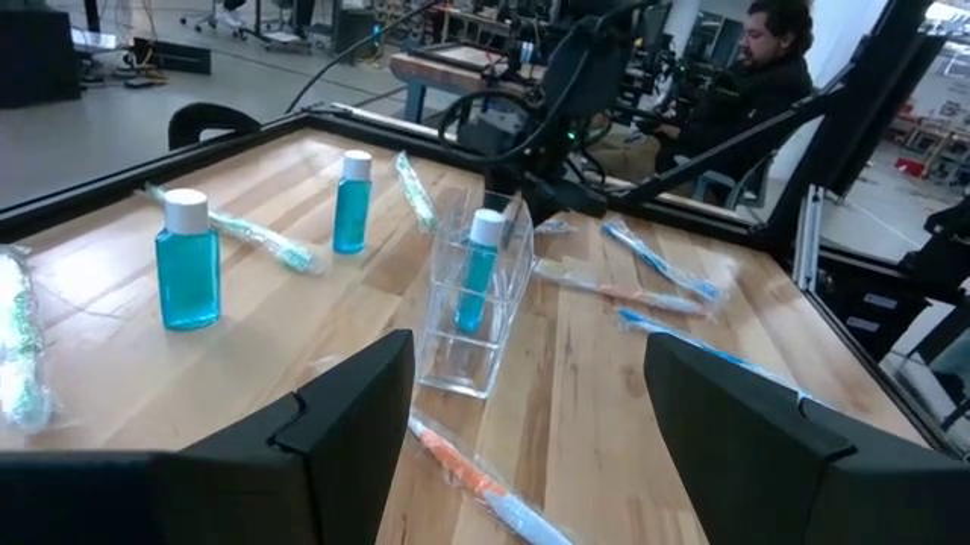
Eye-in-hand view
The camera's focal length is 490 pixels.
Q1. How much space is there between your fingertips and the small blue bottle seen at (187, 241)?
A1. 27 cm

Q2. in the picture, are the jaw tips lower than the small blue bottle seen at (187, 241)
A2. yes

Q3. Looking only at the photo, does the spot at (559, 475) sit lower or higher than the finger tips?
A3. lower

